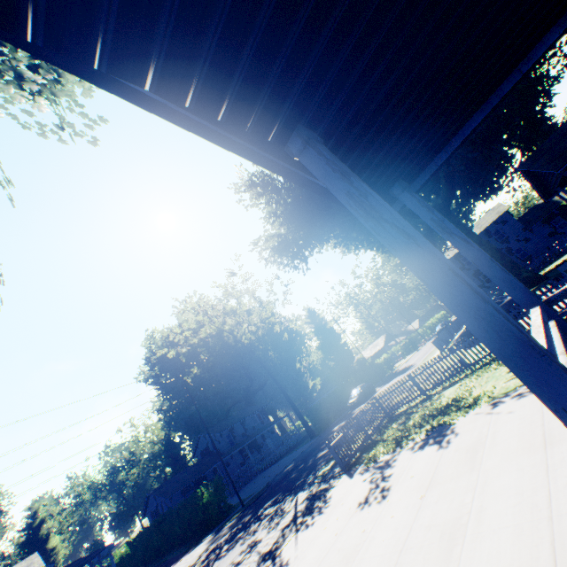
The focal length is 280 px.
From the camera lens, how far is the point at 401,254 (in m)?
1.97

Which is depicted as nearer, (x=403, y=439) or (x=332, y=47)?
(x=332, y=47)

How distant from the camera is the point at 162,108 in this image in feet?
9.52

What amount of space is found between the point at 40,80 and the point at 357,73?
4393 millimetres

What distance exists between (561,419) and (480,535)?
13.1 ft

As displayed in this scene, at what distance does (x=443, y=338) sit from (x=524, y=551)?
2673 centimetres

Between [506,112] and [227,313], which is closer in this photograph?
[506,112]

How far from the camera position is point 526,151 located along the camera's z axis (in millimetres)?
22453

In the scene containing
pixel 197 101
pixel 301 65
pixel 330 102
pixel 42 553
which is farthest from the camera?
pixel 42 553

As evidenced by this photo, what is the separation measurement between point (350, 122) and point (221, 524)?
2685cm

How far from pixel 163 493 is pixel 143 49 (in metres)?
48.9

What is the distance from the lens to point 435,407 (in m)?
11.0

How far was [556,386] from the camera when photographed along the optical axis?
4.97 feet

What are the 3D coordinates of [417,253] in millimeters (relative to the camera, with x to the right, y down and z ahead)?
(901, -199, 1903)

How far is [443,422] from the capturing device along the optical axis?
29.0 feet

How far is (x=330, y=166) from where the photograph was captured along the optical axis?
2264 millimetres

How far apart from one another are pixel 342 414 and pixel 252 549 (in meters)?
29.3

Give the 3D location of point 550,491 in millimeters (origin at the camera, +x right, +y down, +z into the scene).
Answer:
(3664, 2850, 3889)

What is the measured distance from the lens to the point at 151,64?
1524 mm

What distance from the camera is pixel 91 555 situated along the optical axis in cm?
2342

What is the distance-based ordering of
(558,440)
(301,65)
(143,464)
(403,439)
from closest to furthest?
1. (301,65)
2. (558,440)
3. (403,439)
4. (143,464)

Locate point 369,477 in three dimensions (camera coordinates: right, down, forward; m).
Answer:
(2.78, 6.23, 9.12)

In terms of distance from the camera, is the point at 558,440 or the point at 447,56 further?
the point at 558,440
